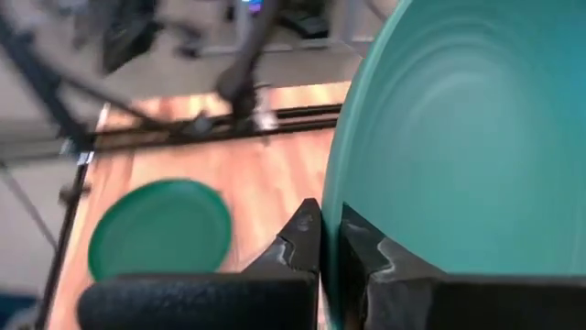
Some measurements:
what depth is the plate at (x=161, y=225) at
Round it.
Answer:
0.57 metres
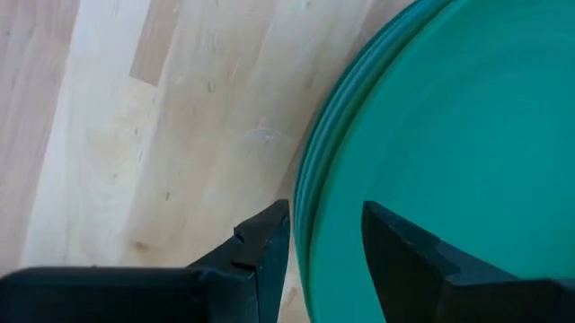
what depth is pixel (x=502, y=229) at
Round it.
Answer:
0.20 metres
